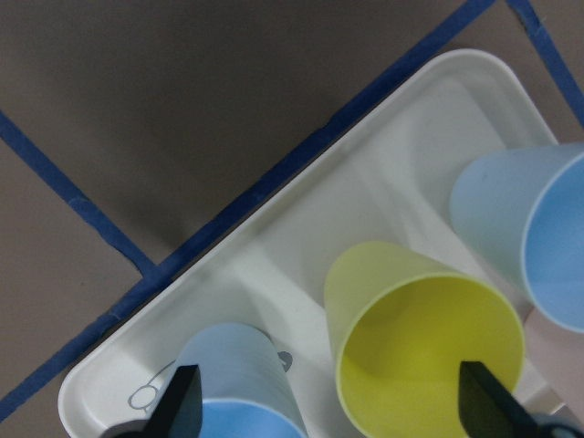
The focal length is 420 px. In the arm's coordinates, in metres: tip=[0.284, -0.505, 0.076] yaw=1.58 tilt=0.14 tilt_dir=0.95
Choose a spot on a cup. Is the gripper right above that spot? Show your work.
Cup: at (408, 317)
Where the gripper would land: (327, 372)
Offset right in the picture ≈ 0.058 m
Offset up in the picture ≈ -0.012 m (measured in the arm's xy plane; from this camera angle, the point appears above the landing spot)
Picture right, in the arm's axes = (cos(yaw), sin(yaw)) = (cos(1.58), sin(1.58)) = (-0.009, 1.000)
Picture up, in the arm's axes = (-sin(yaw), cos(yaw)) = (-1.000, -0.009)
Move = offset right × picture right + offset up × picture up = 0.058 × (-0.009, 1.000) + (-0.012) × (-1.000, -0.009) = (0.011, 0.058) m
New position = tip + move = (0.284, -0.505) + (0.011, 0.058) = (0.295, -0.447) m
Length of the move = √(0.011² + 0.058²) = 0.059 m
Lined up (within 0.02 m)? 0.059 ≥ 0.02, so no
